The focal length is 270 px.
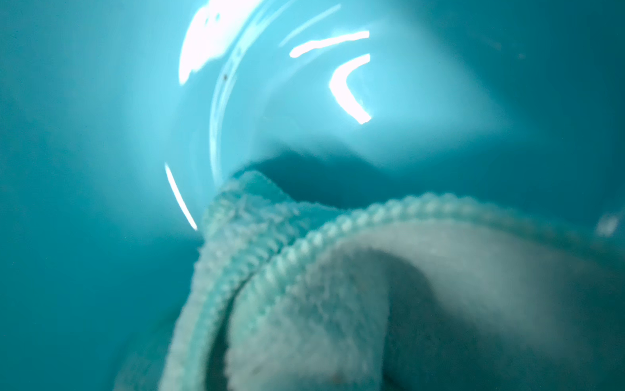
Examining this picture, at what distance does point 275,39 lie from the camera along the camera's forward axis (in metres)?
0.084

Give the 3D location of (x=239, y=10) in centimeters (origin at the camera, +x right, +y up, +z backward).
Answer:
(-2.1, 5.1, -8.0)

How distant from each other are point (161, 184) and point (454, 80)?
10.1 cm

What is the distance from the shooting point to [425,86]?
0.082m

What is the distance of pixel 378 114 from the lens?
8.6cm

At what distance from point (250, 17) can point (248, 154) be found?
0.129 ft

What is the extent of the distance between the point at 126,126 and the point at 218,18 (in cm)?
4.1

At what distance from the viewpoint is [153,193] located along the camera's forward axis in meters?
0.092

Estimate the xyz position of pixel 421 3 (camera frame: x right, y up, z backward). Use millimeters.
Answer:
(32, 52, -76)

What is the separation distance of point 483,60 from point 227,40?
0.079 meters

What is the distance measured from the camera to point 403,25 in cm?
7.8

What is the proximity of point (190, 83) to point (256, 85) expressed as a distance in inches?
0.81

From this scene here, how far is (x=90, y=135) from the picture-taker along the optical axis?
77 millimetres

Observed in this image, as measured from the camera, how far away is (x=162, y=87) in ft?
0.276

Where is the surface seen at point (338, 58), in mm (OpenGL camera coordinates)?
(8, 40, -83)

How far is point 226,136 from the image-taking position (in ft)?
0.313

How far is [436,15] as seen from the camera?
7.7 cm

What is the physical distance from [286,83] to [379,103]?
0.101ft
